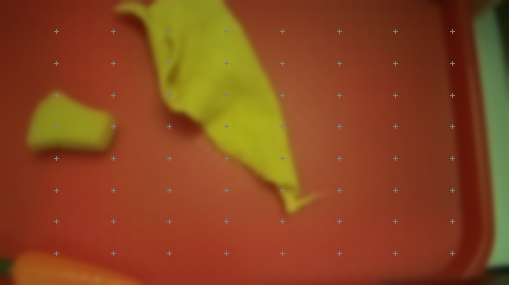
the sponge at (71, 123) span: 6.6 cm
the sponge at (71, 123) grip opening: 3.9 cm
